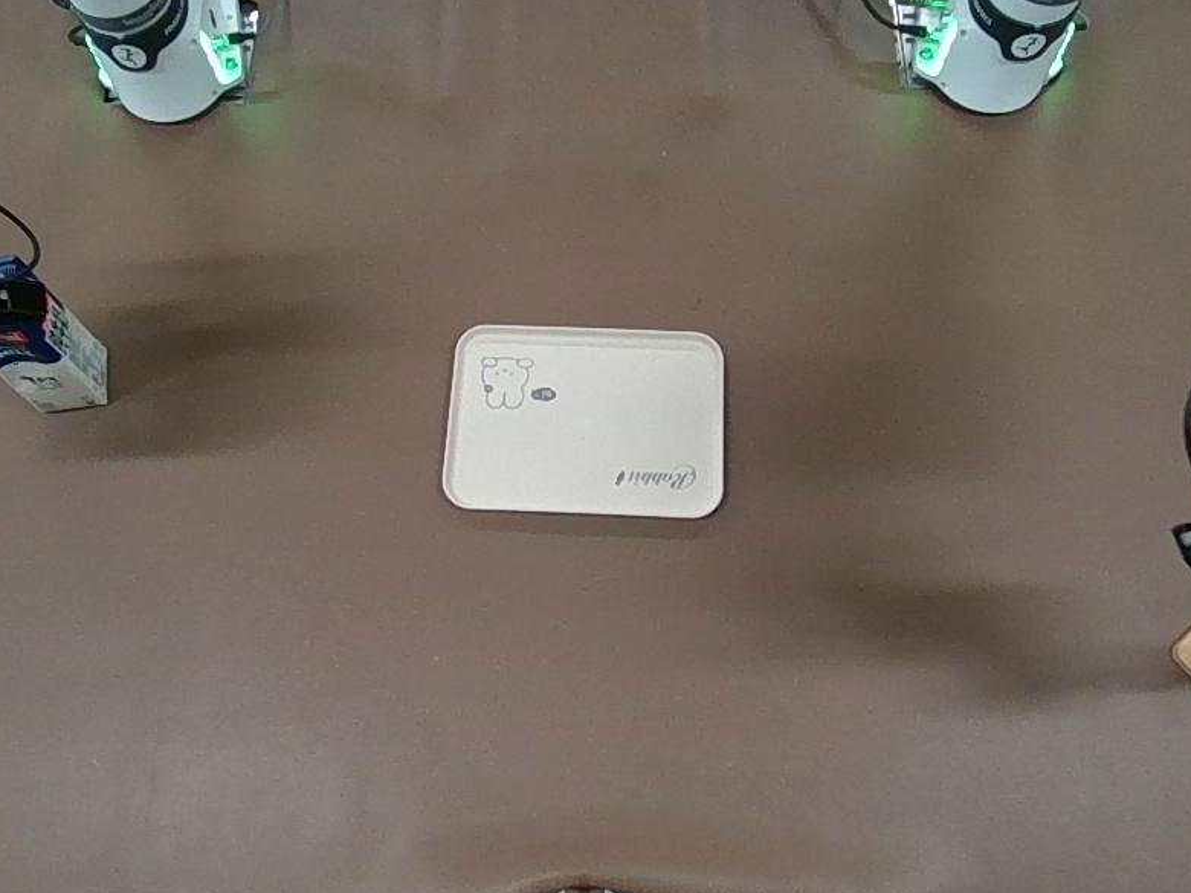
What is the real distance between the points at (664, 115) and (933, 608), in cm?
67.3
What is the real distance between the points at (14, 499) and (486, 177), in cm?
65.3
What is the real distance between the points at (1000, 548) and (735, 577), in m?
0.285
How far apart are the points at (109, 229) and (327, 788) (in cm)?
72.0
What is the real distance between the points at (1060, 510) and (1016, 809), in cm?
31.5
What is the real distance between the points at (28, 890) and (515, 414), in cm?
67.3
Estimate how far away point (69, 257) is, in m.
1.221
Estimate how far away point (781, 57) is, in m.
1.308
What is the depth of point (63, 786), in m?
1.007
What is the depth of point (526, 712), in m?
1.028
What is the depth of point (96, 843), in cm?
98.6
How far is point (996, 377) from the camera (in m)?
1.140
